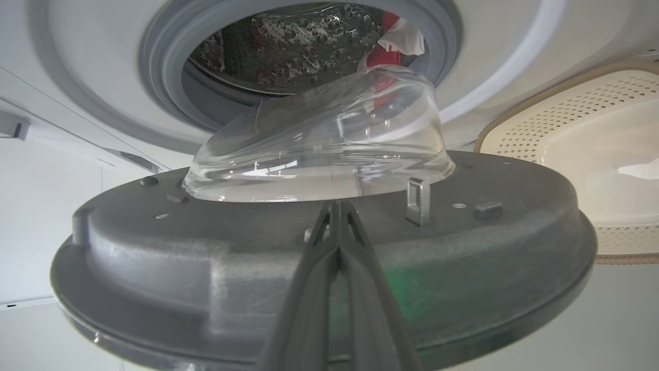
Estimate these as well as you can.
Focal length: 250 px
Quick one: depth of the spot at (492, 143)?
41.6 cm.
Kindly provide the distance between the spot at (556, 13) and the spot at (508, 70).
9.1 cm.
I need the depth offset of the spot at (570, 99) relative to the spot at (484, 15), please.
10.9 cm.
How far away does the spot at (546, 91) sit from the point where this was shot?
32.7 cm.
Pick the nearer of the spot at (556, 13) and the spot at (508, 70).
The spot at (556, 13).
